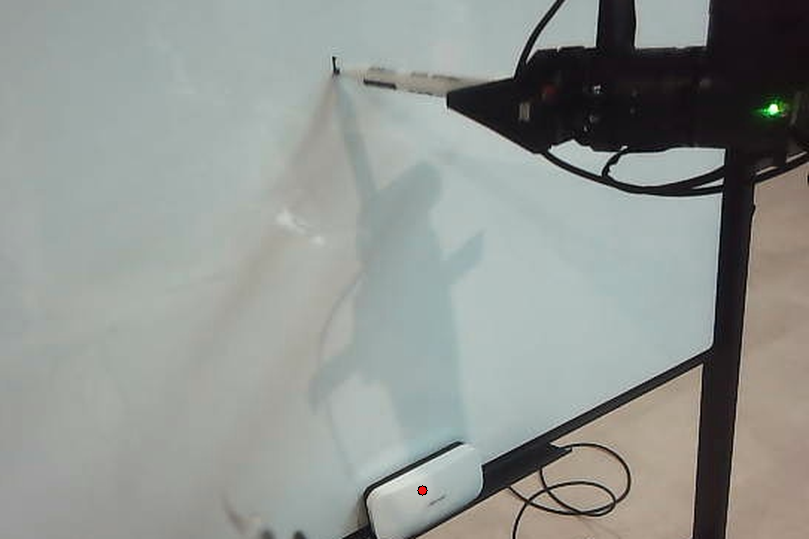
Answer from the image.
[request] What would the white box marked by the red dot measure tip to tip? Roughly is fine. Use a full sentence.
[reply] Lengthwise, the white box marked by the red dot comes in at around 13 centimetres.
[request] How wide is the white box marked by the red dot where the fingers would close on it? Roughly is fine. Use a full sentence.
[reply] A grasp on the white box marked by the red dot requires a jaw opening of about 7 centimetres.
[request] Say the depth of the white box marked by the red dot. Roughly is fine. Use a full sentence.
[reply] The white box marked by the red dot is at a depth of 67 centimetres.
